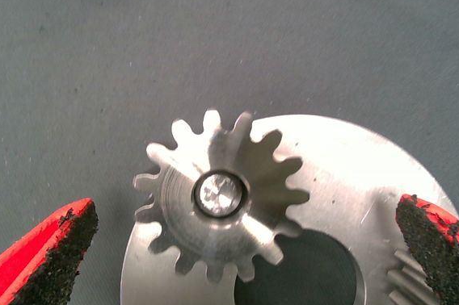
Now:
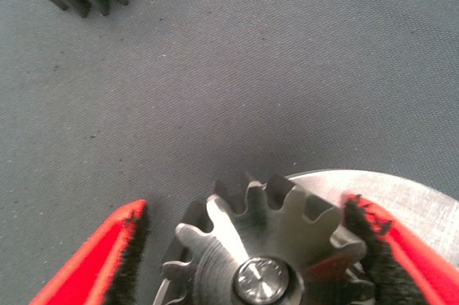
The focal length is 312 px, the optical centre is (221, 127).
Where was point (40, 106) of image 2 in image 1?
[27, 62]
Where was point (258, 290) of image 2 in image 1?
[216, 202]
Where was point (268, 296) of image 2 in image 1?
[224, 207]
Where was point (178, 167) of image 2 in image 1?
[153, 116]
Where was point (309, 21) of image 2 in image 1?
out of view
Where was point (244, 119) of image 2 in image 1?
[211, 74]
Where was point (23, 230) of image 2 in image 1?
[13, 174]
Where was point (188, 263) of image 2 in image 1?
[157, 175]
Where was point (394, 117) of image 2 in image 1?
[341, 72]
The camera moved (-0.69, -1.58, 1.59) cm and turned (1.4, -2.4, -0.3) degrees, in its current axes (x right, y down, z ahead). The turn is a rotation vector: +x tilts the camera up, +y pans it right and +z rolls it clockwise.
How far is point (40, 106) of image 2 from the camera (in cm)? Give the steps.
In image 1: (27, 62)
Lens distortion: small
With the camera's turn undone = (27, 62) rotated by (-1.4, 2.4, 0.3) degrees = (46, 70)
Disparity in y = 70 - 106 = -36 px
Pixels from centre = 70 - 127 = -57 px
Depth = (focal length * move down - pixels from centre * move ahead) / disparity = (312 * (-1.58) - (-57) * 1.59) / (-36) = (-492.96 - (-90.63)) / (-36) = -402.33 / (-36) = 11.2 cm
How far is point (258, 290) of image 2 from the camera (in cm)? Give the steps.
In image 1: (216, 202)
Lens distortion: small
With the camera's turn undone = (216, 202) rotated by (-1.4, 2.4, 0.3) degrees = (229, 210)
Disparity in y = 210 - 290 = -80 px
Pixels from centre = 210 - 127 = 83 px
Depth = (focal length * move down - pixels from centre * move ahead) / disparity = (312 * (-1.58) - 83 * 1.59) / (-80) = (-492.96 - 131.97) / (-80) = -624.93 / (-80) = 7.8 cm
